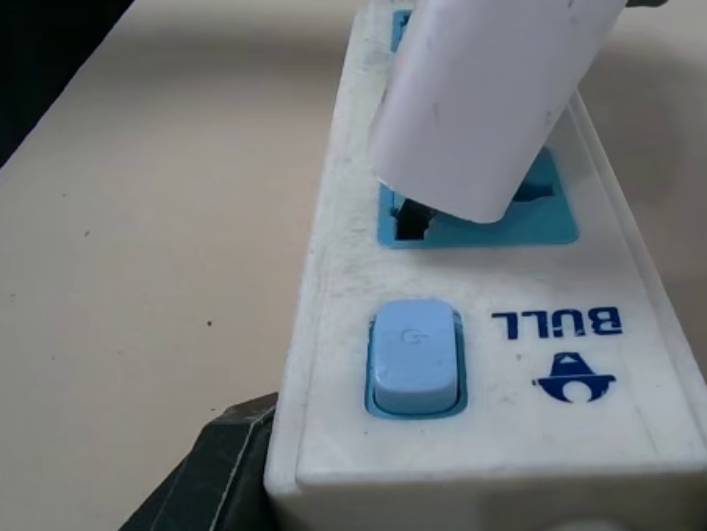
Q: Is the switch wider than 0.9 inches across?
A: no
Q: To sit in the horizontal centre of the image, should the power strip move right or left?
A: left
